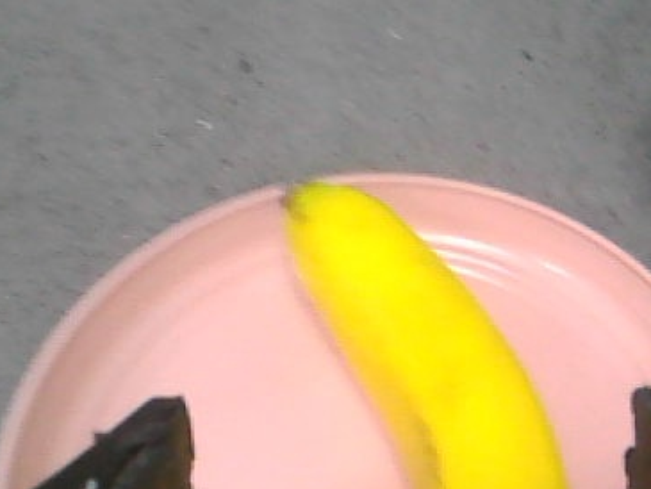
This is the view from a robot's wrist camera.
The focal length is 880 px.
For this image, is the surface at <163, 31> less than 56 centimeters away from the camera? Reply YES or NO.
YES

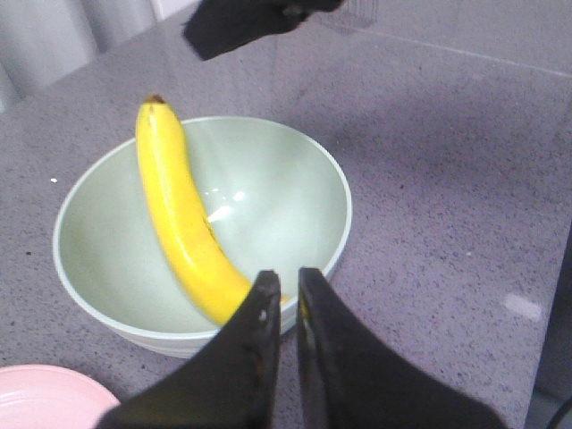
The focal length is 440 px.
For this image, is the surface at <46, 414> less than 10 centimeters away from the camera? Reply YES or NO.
NO

